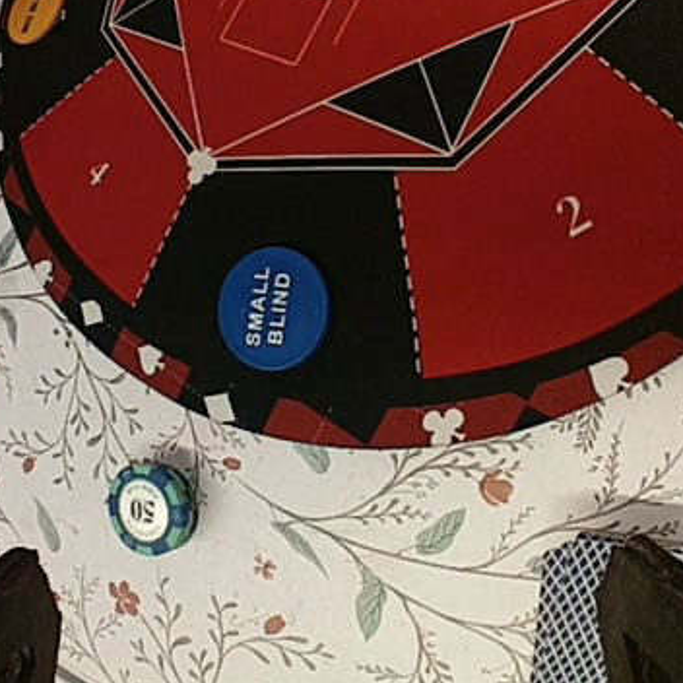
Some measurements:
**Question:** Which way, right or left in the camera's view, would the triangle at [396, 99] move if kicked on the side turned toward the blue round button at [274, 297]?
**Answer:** right

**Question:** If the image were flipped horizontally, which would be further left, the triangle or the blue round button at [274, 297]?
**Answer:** the triangle

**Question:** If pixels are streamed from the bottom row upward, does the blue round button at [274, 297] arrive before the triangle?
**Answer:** yes

